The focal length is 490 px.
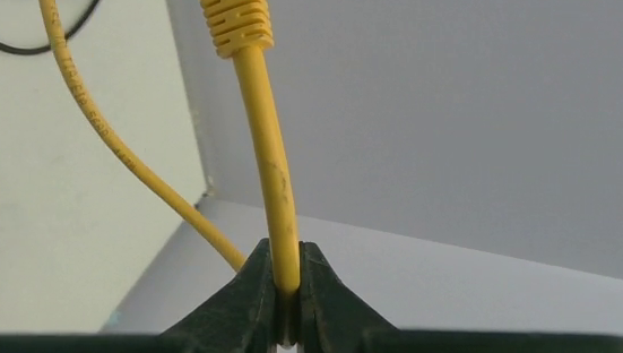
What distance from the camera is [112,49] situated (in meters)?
0.556

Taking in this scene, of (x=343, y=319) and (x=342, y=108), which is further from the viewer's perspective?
(x=342, y=108)

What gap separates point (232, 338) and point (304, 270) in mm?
39

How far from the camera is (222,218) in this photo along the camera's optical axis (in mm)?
823

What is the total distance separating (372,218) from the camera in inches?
30.12

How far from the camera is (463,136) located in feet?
2.071

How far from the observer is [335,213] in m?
0.784

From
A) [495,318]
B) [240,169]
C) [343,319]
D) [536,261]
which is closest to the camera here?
[343,319]

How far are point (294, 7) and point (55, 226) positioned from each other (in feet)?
1.237

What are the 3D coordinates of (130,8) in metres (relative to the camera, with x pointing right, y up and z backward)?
(-0.214, 0.199, -0.575)

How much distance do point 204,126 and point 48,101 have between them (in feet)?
1.028

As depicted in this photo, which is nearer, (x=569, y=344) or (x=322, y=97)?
(x=569, y=344)

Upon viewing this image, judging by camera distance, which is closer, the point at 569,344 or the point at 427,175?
the point at 569,344

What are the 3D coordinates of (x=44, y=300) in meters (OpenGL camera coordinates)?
(-0.286, -0.133, -0.511)

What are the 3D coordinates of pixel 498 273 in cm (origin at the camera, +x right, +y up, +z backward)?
(26.2, -13.6, -69.4)

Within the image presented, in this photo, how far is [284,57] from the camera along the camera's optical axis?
0.656 metres

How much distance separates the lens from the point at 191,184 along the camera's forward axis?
2.553 ft

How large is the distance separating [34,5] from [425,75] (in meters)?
0.427

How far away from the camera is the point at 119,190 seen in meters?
0.605

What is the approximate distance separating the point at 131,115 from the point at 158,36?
4.49 inches

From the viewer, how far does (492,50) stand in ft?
1.831

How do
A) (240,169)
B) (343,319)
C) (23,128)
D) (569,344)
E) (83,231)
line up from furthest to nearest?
(240,169)
(83,231)
(23,128)
(343,319)
(569,344)

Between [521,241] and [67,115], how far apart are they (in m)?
0.600
